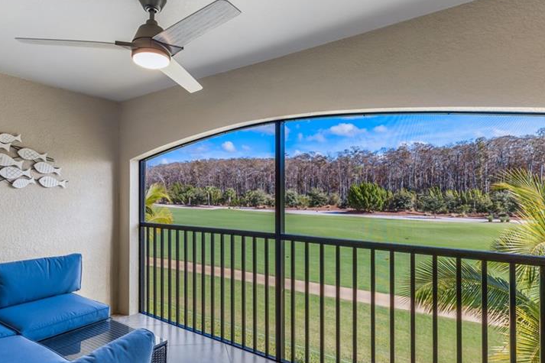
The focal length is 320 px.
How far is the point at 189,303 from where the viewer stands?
343 cm

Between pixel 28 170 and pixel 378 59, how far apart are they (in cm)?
330

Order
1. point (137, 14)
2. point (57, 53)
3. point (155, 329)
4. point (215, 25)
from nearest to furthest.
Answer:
point (215, 25) < point (137, 14) < point (57, 53) < point (155, 329)

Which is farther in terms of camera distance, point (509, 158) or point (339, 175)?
point (339, 175)

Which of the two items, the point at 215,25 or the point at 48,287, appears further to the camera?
the point at 48,287

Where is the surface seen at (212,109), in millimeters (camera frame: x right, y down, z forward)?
(-608, -696, 3122)

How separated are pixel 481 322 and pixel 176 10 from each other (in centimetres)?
273

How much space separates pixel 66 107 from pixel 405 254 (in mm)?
3591

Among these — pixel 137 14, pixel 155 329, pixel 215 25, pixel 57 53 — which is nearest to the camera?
pixel 215 25

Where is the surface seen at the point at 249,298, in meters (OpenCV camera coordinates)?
(-0.25, 1.18, 3.23)

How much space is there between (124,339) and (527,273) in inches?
93.7

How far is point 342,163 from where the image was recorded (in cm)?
277

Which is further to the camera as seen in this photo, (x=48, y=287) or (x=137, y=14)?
(x=48, y=287)

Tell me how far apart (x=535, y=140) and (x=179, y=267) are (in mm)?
3173

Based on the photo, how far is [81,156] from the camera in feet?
11.3

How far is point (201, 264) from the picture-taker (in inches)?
134

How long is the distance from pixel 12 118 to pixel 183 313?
2.66 metres

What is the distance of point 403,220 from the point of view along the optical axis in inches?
99.9

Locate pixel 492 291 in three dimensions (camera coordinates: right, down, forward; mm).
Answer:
(1390, 716, 2294)

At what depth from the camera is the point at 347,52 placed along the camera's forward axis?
251cm

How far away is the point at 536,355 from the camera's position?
218 centimetres

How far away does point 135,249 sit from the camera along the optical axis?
3.78m

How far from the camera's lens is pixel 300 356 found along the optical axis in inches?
113
